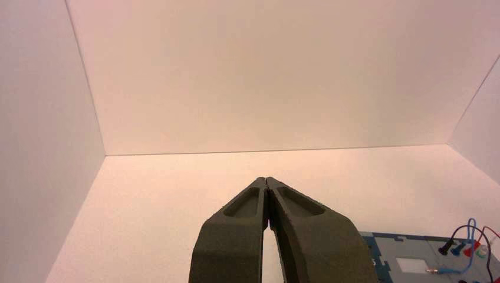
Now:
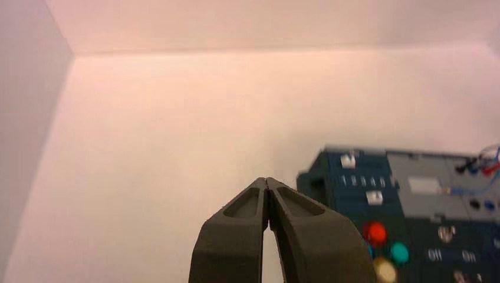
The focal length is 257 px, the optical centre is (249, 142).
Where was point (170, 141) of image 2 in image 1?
[180, 228]
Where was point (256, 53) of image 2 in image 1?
[257, 153]
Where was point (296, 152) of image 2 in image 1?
hidden
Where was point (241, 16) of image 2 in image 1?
[244, 126]
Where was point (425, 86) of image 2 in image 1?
[404, 179]
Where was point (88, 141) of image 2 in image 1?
[108, 228]
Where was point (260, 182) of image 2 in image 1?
on the gripper
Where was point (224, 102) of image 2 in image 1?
[229, 194]
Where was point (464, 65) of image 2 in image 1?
[435, 161]
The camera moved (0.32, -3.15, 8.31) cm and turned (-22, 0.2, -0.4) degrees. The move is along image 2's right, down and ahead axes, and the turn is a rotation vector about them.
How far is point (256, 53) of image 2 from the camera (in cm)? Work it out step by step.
Match in image 1: (257, 153)
Lens distortion: small
Without the rotation = (257, 153) rotated by (22, -0.2, 0.4) degrees = (257, 51)
Parallax in y = 51 - 53 = -2 px, too small to triangulate
Depth: about 63.8 cm
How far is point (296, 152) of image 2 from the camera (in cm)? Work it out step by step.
Match in image 1: hidden, so can't triangulate
Depth: about 49.4 cm
